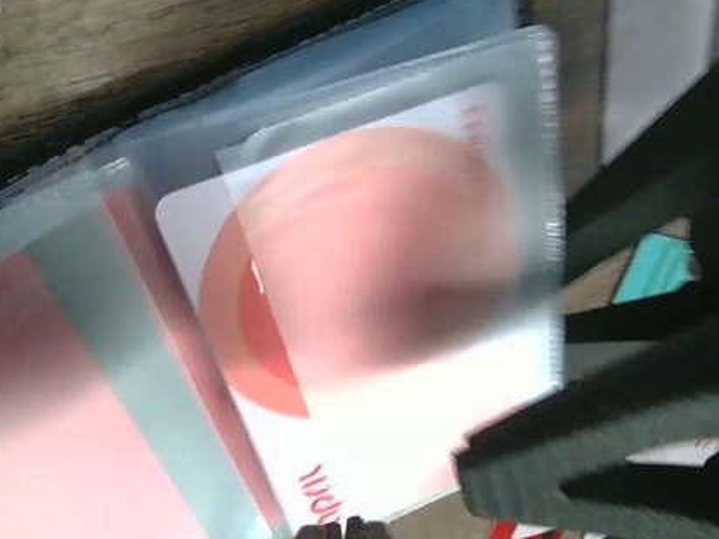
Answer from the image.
[INFO] the spot at <406, 14> depth estimate: 11.0 centimetres
[INFO] the spot at <640, 415> camera range: 9.0 centimetres
[INFO] deeper of the spot at <621, 309> and the spot at <496, 194>: the spot at <621, 309>
[INFO] Distance (the spot at <406, 14>, the spot at <430, 238>): 3.6 centimetres
[INFO] Euclidean distance the spot at <621, 309> to the spot at <640, 415>: 6.0 centimetres
[INFO] the spot at <515, 480> to the spot at <622, 524> dist: 2.0 centimetres
[INFO] distance camera to the spot at <515, 480>: 10.2 centimetres
[INFO] the spot at <622, 524> z-depth: 10.6 centimetres
